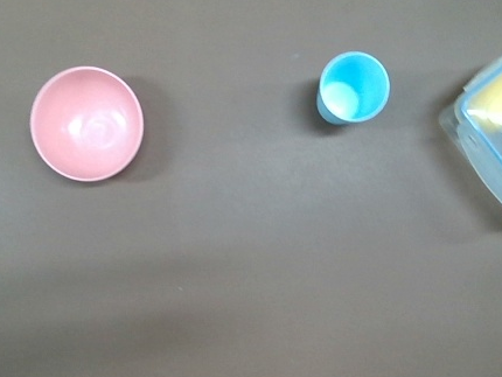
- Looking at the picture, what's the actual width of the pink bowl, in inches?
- approx. 5.2 in
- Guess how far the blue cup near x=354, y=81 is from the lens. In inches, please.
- approx. 22.0 in
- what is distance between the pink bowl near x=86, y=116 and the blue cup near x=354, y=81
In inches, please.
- approx. 13.3 in
